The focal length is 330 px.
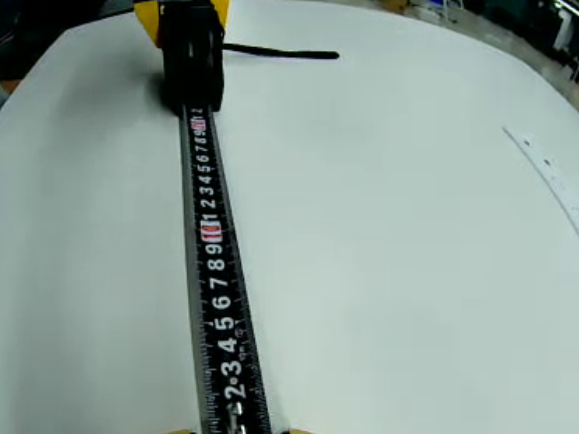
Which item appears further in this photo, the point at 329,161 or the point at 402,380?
the point at 329,161

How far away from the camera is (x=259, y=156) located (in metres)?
0.22

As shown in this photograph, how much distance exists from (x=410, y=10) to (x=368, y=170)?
4.41m

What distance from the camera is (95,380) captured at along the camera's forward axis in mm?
117

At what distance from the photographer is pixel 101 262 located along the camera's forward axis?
156 millimetres

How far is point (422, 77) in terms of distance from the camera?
0.37 metres

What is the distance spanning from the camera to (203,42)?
0.21 metres

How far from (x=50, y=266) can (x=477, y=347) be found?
248 mm

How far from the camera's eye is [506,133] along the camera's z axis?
1.089ft

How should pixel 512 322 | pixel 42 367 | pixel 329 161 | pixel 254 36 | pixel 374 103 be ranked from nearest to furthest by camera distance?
pixel 42 367 → pixel 512 322 → pixel 329 161 → pixel 374 103 → pixel 254 36

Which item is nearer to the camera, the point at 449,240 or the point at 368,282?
the point at 368,282

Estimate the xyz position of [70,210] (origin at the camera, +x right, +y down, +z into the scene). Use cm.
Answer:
(-13.6, -0.9, 17.5)

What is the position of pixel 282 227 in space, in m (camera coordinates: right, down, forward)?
(-0.004, 0.006, 0.186)

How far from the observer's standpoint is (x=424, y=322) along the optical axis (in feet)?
0.53

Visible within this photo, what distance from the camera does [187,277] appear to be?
0.515ft

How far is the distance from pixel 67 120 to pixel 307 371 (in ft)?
0.92

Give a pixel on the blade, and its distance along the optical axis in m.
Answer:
[221,279], 0.149 m

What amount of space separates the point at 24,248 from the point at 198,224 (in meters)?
0.11
